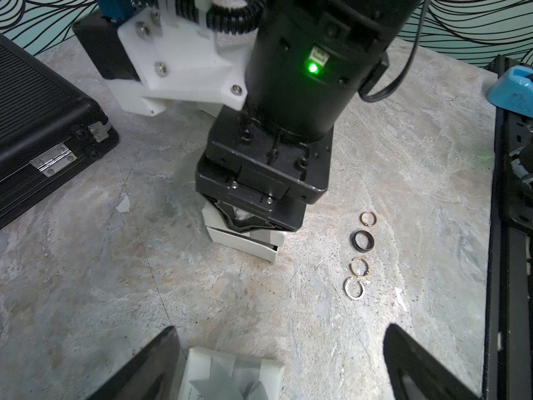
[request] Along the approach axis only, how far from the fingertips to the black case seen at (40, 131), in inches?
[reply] approximately 6 in
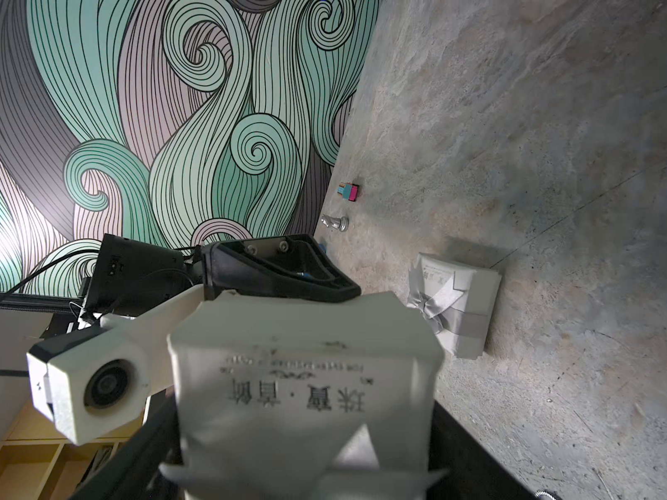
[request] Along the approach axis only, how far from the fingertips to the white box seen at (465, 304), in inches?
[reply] approximately 5 in
